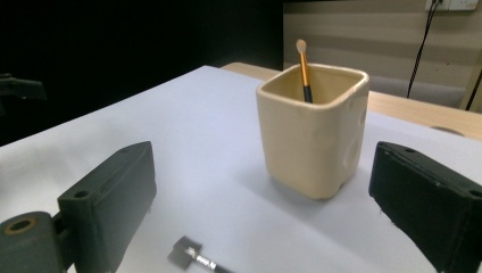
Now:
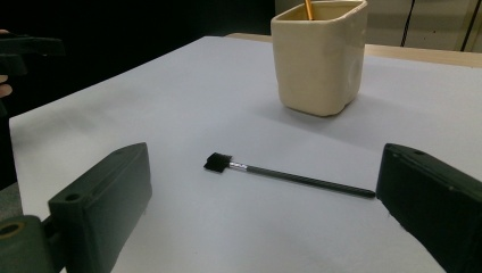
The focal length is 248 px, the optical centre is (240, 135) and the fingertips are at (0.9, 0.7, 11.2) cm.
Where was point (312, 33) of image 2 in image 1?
[300, 117]
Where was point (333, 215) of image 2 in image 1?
out of view
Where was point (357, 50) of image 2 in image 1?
[356, 129]
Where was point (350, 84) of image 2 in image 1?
[346, 167]
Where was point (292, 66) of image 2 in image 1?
[279, 143]
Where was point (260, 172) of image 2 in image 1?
out of view
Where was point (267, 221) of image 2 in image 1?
out of view
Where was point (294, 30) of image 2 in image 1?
[280, 108]
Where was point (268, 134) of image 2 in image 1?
[249, 216]
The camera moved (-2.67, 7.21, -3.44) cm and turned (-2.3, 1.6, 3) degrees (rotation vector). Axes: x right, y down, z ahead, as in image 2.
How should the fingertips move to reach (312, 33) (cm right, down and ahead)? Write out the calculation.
Match in image 1: (300, 117)
Lens distortion: small
Without the rotation = (300, 117) rotated by (2.3, -1.6, -3) degrees = (292, 104)
Shift in y = 104 − 33 = 71 px
Pixels from centre = 104 − 135 = -31 px
Depth = (focal length × move down − pixels from centre × move ahead) / shift = (248 × 7.21 − (-31) × (-3.44)) / 71 = (1788.08 − 106.64) / 71 = 1681.44 / 71 = 23.7 cm
Right of the camera = (x − centre x) × depth / focal length = (312 − 240) × 23.7 / 248 = 6.9 cm
Down from the camera = (y − centre y) × depth / focal length = (33 − 135) × 23.7 / 248 = -9.7 cm
From the fingertips = (right, down, depth) − fingertips = (6.9, -9.7, 23.7) − (0.9, 0.7, 11.2) = (6.0, -10.4, 12.5) cm
Is that point where the fingertips would close? no
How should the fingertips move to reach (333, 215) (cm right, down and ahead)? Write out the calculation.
Match in image 1: out of view, so can't triangulate
Depth by eye ≈ 19.1 cm
Right of the camera = (x − centre x) × depth / focal length = (333 − 240) × 19.1 / 248 = 7.2 cm
Down from the camera = (y − centre y) × depth / focal length = (215 − 135) × 19.1 / 248 = 6.2 cm
From the fingertips = (right, down, depth) − fingertips = (7.2, 6.2, 19.1) − (0.9, 0.7, 11.2) = (6.3, 5.5, 7.9) cm
Is that point where the fingertips would close? no
